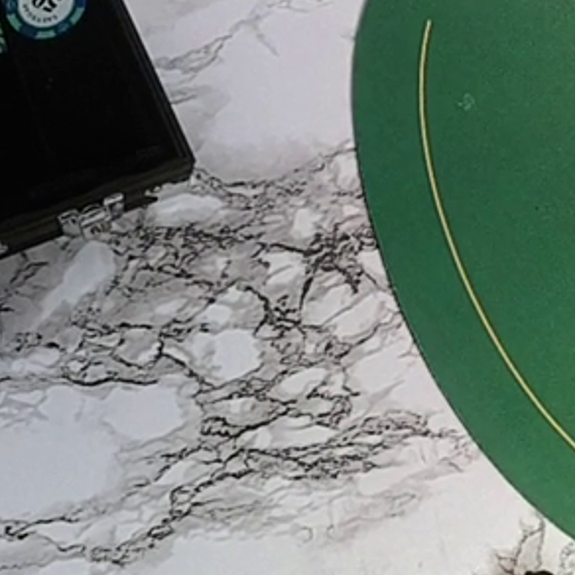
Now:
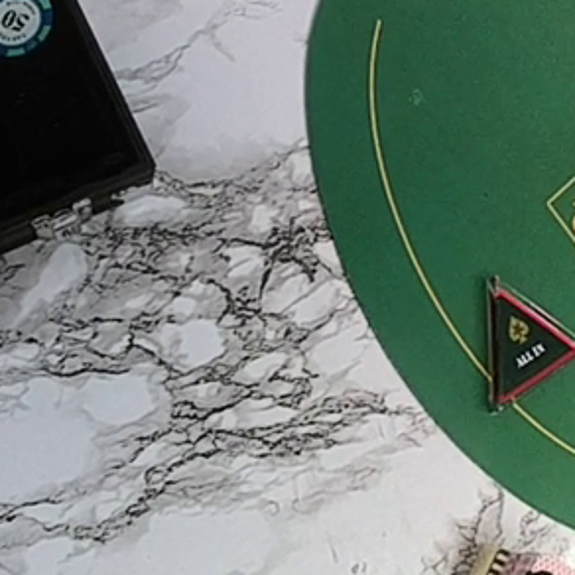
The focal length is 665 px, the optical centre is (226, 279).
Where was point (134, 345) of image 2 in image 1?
[164, 354]
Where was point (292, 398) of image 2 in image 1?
[331, 417]
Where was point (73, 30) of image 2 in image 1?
[109, 13]
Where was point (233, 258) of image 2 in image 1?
[272, 265]
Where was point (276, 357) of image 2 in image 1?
[315, 372]
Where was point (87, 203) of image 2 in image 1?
[119, 199]
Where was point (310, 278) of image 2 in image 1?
[353, 289]
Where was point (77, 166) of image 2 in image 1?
[109, 158]
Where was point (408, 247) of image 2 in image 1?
[456, 259]
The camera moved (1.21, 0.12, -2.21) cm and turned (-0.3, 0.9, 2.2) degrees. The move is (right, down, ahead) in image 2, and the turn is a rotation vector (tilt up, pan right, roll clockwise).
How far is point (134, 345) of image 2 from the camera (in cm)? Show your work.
Match in image 1: (164, 354)
Lens distortion: small
With the camera's turn undone = (164, 354) rotated by (0.3, -0.9, -2.2) degrees = (156, 353)
Parallax in x = 156 - 134 = 22 px
Pixels from centre = 156 - 226 = -70 px
Depth = (focal length * move right - pixels from centre * move ahead) / parallax = (665 * 1.21 - (-70) * (-2.21)) / 22 = (804.65 - 154.7) / 22 = 649.95 / 22 = 29.5 cm
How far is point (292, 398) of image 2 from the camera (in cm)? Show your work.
Match in image 1: (331, 417)
Lens distortion: small
With the camera's turn undone = (331, 417) rotated by (0.3, -0.9, -2.2) degrees = (325, 409)
Parallax in x = 325 - 292 = 33 px
Pixels from centre = 325 - 226 = 99 px
Depth = (focal length * move right - pixels from centre * move ahead) / parallax = (665 * 1.21 - 99 * (-2.21)) / 33 = (804.65 - (-218.79)) / 33 = 1023.44 / 33 = 31.0 cm
